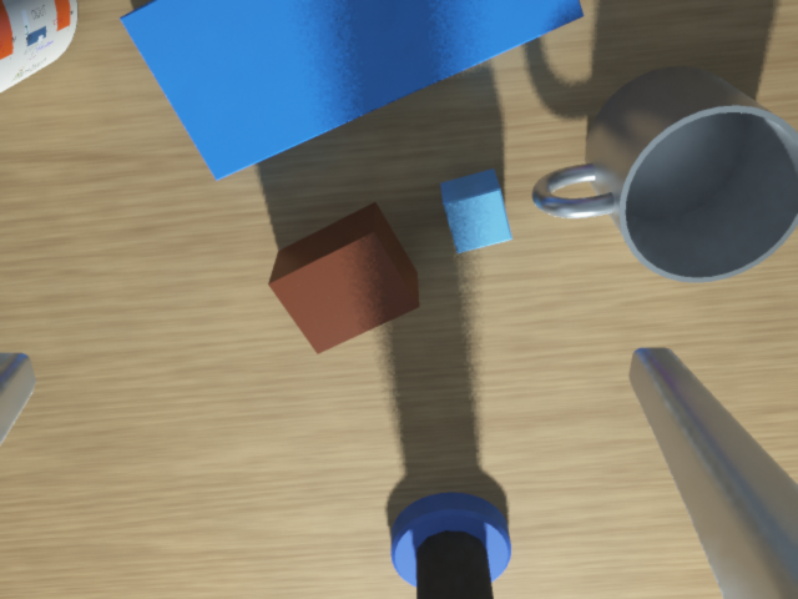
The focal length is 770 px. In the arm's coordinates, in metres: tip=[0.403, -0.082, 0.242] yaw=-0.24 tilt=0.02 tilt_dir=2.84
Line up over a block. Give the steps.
Block: pixel (346, 278)
Spot straight below the gripper: (373, 43)
Gap right in the image ≈ -0.016 m
Gap up in the image ≈ -0.123 m
Image right, in the arm's axes = (cos(yaw), sin(yaw)) = (cos(-0.24), sin(-0.24)) = (0.971, -0.238)
Image up, in the arm's axes = (-sin(yaw), cos(yaw)) = (0.238, 0.971)
Move = gap right × image right + gap up × image up = -0.016 × (0.971, -0.238) + (-0.123) × (0.238, 0.971) = (-0.045, -0.116) m
Target = tip + move = (0.403, -0.082) + (-0.045, -0.116) = (0.358, -0.198) m
Distance to move = √((-0.045)² + (-0.116)²) = 0.124 m
Lined up before moving (within 0.02 m)? 0.124 ≥ 0.02, so no
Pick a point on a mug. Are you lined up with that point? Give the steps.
Mug: pixel (690, 179)
Spot straight below the gripper: (373, 43)
Gap right in the image ≈ 0.181 m
Gap up in the image ≈ -0.077 m
Image right, in the arm's axes = (cos(yaw), sin(yaw)) = (cos(-0.24), sin(-0.24)) = (0.971, -0.238)
Image up, in the arm's axes = (-sin(yaw), cos(yaw)) = (0.238, 0.971)
Move = gap right × image right + gap up × image up = 0.181 × (0.971, -0.238) + (-0.077) × (0.238, 0.971) = (0.157, -0.118) m
Target = tip + move = (0.403, -0.082) + (0.157, -0.118) = (0.560, -0.200) m
Distance to move = √(0.157² + (-0.118)²) = 0.196 m
Lined up (within 0.02 m)? 0.196 ≥ 0.02, so no
